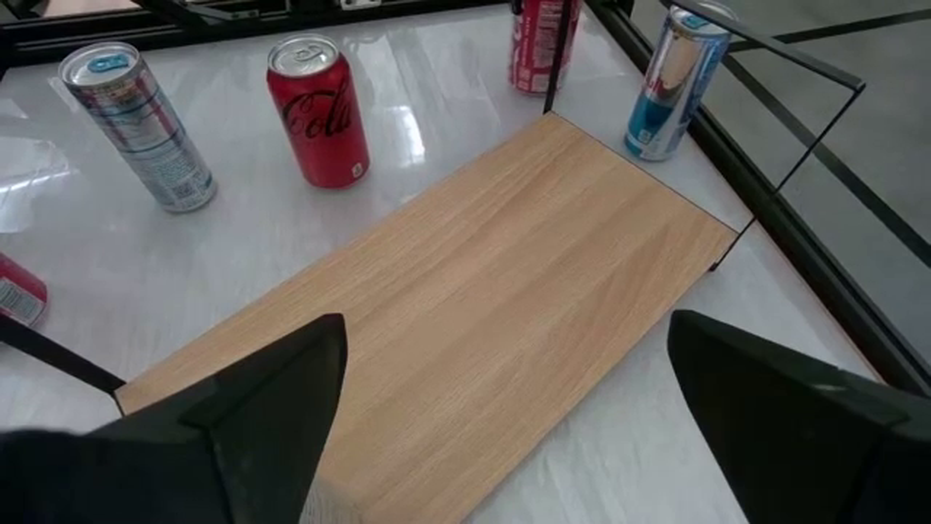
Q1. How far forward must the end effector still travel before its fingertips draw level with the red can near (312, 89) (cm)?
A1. ~28.3cm

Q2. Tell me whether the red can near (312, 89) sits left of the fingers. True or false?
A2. true

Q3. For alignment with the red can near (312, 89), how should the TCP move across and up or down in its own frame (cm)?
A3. left: 12.4cm, then up: 5.4cm

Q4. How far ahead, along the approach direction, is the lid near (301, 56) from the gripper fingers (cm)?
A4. ~29.6cm

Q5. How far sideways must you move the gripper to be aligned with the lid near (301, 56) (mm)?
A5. left: 133mm

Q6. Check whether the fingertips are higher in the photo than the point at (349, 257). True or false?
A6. false

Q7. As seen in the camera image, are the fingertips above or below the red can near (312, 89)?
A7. below

